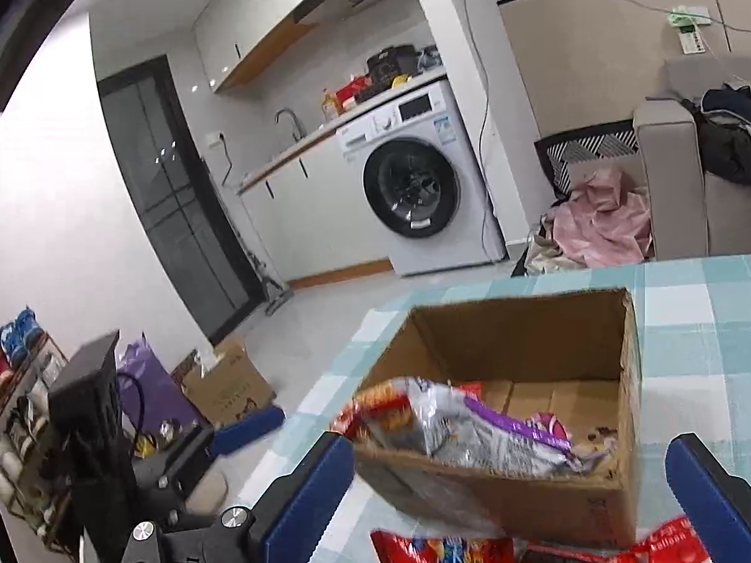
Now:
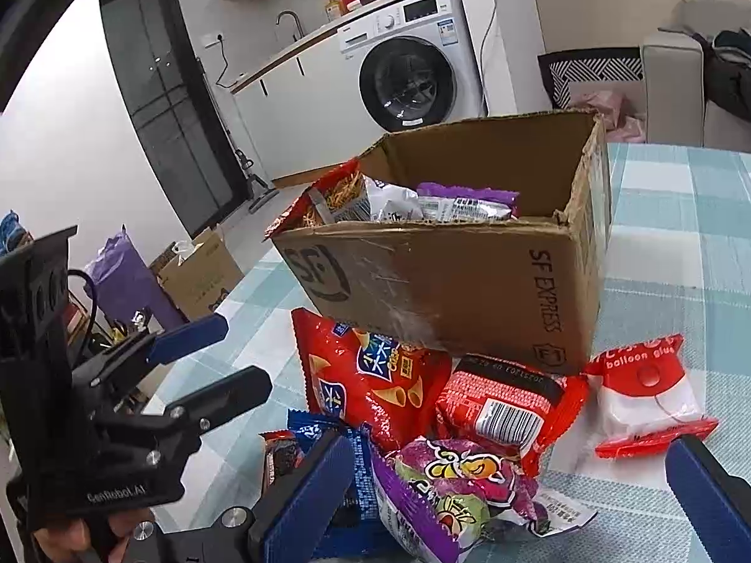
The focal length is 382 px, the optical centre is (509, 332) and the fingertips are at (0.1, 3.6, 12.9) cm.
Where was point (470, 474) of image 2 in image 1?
out of view
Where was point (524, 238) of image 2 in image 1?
[582, 491]
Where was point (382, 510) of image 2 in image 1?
out of view
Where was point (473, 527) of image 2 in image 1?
out of view
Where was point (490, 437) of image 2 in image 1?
out of view
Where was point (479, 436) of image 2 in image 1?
out of view
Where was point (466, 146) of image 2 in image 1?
[500, 328]
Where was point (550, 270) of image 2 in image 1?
[604, 506]
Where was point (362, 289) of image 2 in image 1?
[426, 495]
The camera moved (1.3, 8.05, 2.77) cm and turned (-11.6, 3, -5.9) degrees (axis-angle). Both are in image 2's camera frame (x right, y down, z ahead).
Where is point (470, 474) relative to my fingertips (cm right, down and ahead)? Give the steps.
In image 1: out of view, so can't triangulate
Depth ≈ 13.3 cm
Right of the camera ≈ -1.4 cm
Down from the camera ≈ 5.2 cm
From the fingertips = (right, down, depth) − fingertips = (-1.4, 5.2, 13.3) − (0.1, 3.6, 12.9) = (-1.5, 1.6, 0.4) cm
Would closing now pinch that exact spot? maybe
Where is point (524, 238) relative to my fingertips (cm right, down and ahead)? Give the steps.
In image 1: (582, 491)
Lens distortion: too large to triangulate
Depth ≈ 15.3 cm
Right of the camera = (x − centre x) × depth / focal length = (524 − 509) × 15.3 / 382 = 0.6 cm
Down from the camera = (y − centre y) × depth / focal length = (238 − 332) × 15.3 / 382 = -3.8 cm
From the fingertips = (right, down, depth) − fingertips = (0.6, -3.8, 15.3) − (0.1, 3.6, 12.9) = (0.5, -7.4, 2.4) cm
Would closing now pinch that exact spot? no
